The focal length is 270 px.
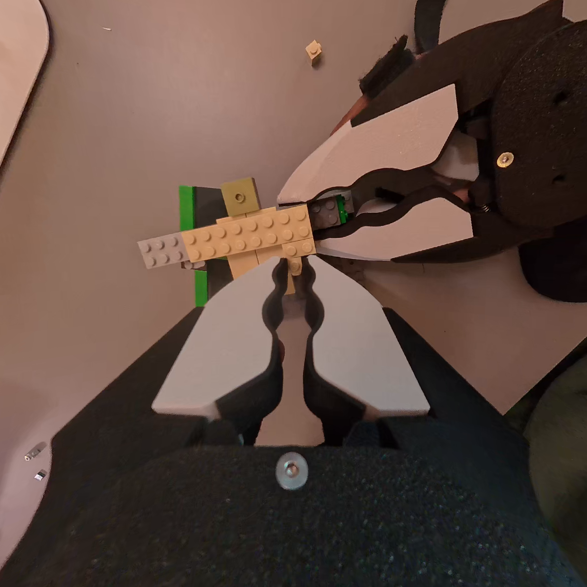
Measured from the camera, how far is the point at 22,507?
0.363m

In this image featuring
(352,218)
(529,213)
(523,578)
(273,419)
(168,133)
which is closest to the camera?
(523,578)

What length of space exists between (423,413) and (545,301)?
25.5cm

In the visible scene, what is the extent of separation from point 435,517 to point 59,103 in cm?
31.5

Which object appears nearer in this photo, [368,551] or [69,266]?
[368,551]

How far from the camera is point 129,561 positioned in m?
0.041

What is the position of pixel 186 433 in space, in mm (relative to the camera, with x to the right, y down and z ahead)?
(-22, 29, 59)

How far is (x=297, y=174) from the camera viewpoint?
14.1 cm

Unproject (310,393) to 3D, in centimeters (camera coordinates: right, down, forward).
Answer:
(0.5, 2.6, 7.5)

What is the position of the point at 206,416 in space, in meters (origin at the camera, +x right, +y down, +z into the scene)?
(-0.019, 0.027, 0.064)

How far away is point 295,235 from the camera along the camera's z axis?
0.135m

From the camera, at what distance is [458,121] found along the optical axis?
0.377 feet

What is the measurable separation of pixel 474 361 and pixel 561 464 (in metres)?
0.098

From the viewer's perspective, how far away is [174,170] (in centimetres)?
21.7

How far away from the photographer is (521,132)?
103mm

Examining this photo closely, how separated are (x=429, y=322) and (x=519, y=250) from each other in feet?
0.298

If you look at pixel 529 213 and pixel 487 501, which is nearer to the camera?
pixel 487 501

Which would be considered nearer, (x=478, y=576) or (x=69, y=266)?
(x=478, y=576)

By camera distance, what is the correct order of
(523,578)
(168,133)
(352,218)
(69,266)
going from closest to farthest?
(523,578), (352,218), (168,133), (69,266)

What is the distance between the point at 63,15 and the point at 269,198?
0.188 meters

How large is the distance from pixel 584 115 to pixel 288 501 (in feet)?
0.506

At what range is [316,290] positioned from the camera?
102mm

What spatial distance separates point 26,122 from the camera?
0.693 ft
